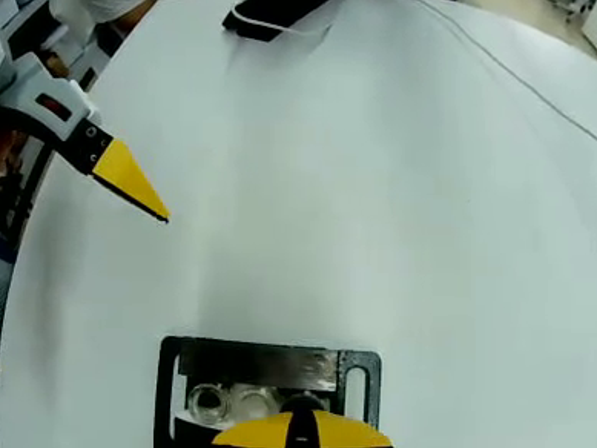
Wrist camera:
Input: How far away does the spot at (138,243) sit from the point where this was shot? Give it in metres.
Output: Estimated at 0.221 m.
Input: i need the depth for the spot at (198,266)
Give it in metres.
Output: Approximately 0.212 m.
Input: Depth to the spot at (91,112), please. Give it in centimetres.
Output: Its depth is about 13.6 cm.
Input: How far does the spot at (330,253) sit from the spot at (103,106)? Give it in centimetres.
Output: Estimated: 29.3 cm.
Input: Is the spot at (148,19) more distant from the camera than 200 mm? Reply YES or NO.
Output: YES
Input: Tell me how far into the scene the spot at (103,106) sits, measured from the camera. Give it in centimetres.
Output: Around 29.6 cm.
